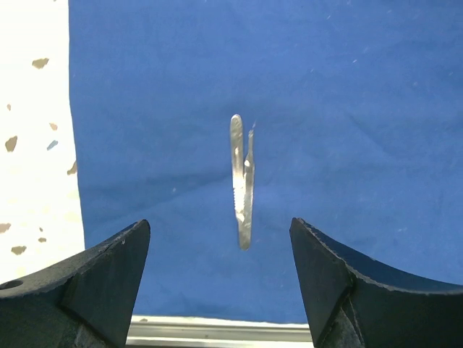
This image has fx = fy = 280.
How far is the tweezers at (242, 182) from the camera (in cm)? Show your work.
Real span ~ 13.4 cm
Endpoints: (241, 120), (244, 249)
Span in pixels = sqrt((244 - 241)**2 + (249 - 120)**2) = 129 px
Distance = focal length * real span / span in pixels = 280 * 13.4 / 129 = 29.1 cm
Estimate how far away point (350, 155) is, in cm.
27.8
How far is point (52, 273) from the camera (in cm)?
8.1
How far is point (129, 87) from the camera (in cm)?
28.4
